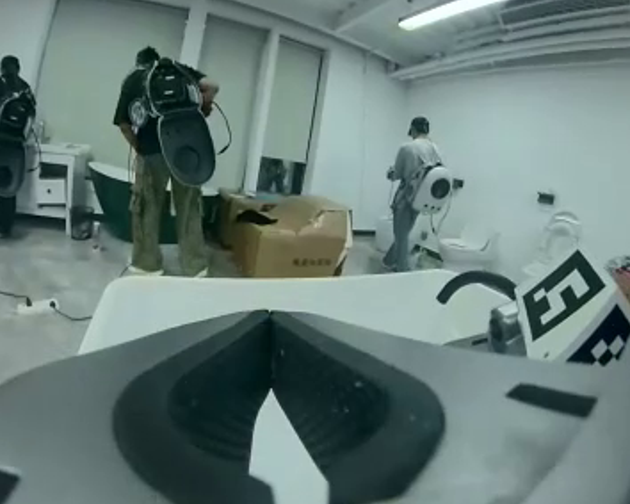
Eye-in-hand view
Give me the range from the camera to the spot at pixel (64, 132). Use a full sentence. The distance from the camera to the spot at pixel (64, 132) is 2.00 m.
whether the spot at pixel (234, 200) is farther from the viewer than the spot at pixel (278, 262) yes
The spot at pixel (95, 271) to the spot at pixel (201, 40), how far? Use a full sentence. The direct distance between the spot at pixel (95, 271) and the spot at pixel (201, 40) works out to 2.77 m.
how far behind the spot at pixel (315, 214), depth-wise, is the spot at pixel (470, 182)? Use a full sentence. Seen from the camera, the spot at pixel (470, 182) lies further off than the spot at pixel (315, 214) by about 1.25 m.
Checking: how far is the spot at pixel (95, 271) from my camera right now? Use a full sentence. The camera sees the spot at pixel (95, 271) at a depth of 1.67 m.
